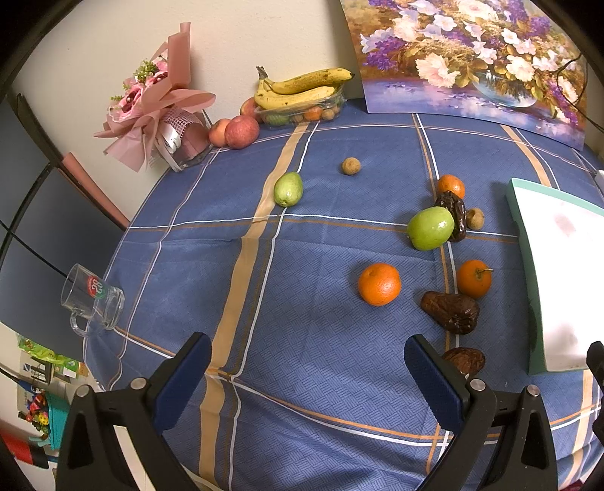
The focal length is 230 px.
**Does a 0.02 meters opening suffice to grasp the orange at [380, 280] across its width? (Y/N)**
N

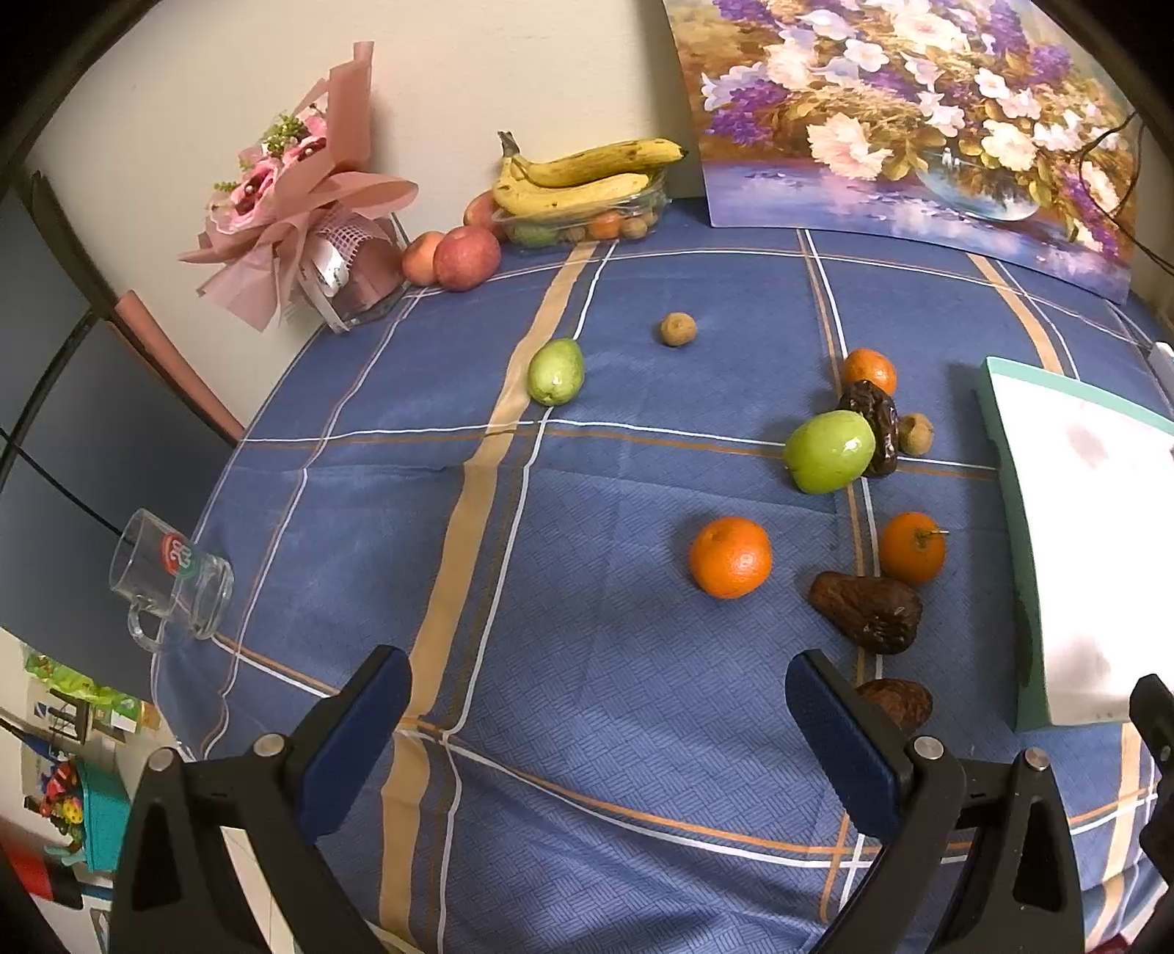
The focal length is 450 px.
**Does a 0.08 meters opening suffice to grasp the smooth oval green fruit at [556, 376] across its width? (Y/N)**
Y

